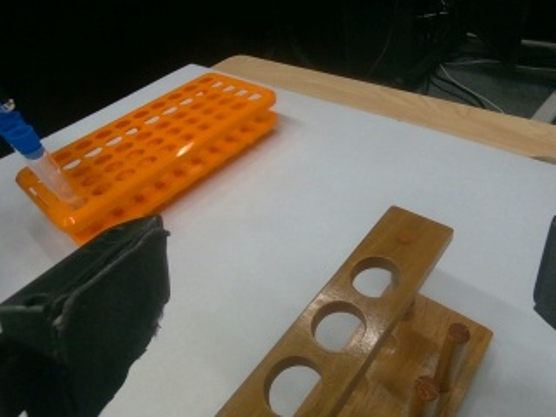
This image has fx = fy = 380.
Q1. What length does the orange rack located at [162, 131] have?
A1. 9.5 in

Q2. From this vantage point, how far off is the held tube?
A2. 10.2 in

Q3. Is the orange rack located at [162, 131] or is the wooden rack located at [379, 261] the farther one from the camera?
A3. The orange rack

